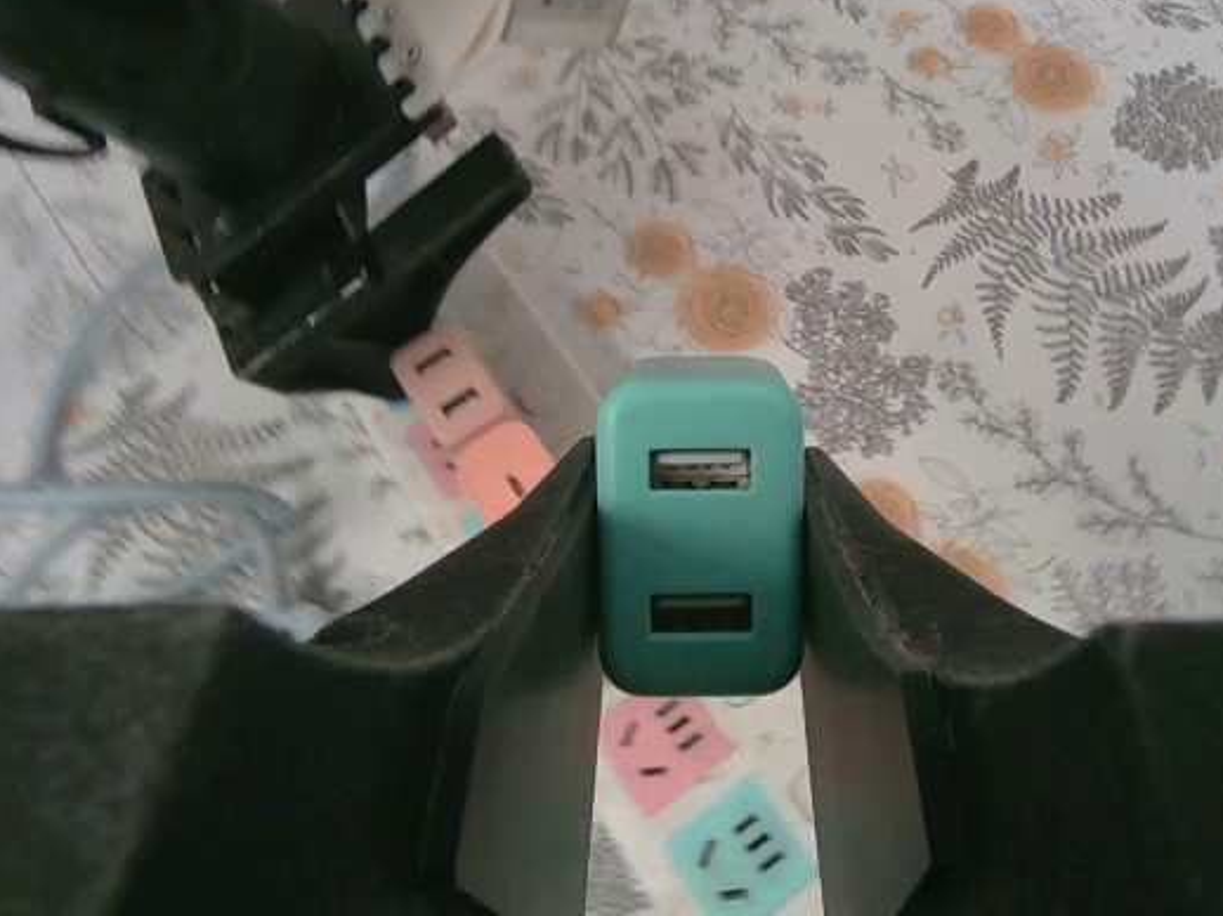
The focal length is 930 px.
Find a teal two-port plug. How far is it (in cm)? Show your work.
Pixel: (697, 433)
Endpoints: (598, 527), (801, 527)
Size in pixels = 801 - 598 = 203 px
Real size: about 2.5 cm
Distance = focal length * real size / size in pixels = 930 * 2.5 / 203 = 11.5 cm
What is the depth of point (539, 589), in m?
0.090
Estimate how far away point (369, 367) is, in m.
0.305
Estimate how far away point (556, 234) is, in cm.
41.4
